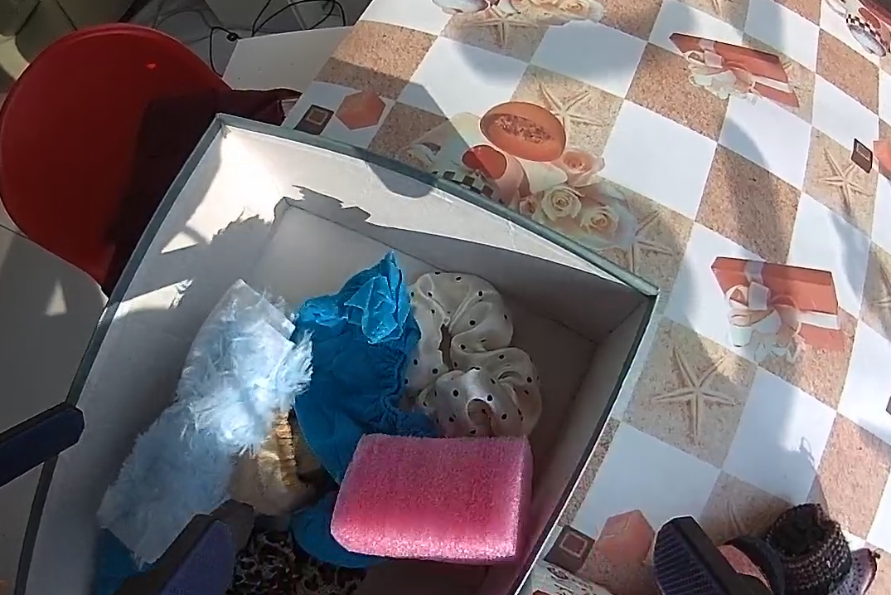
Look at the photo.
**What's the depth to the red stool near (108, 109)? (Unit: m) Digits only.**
0.468

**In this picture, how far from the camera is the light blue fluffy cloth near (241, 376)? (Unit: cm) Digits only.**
20.2

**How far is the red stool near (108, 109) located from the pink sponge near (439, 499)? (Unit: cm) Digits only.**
62.6

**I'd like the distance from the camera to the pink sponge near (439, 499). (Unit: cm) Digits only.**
16.8

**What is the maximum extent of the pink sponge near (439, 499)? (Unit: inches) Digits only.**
2.6

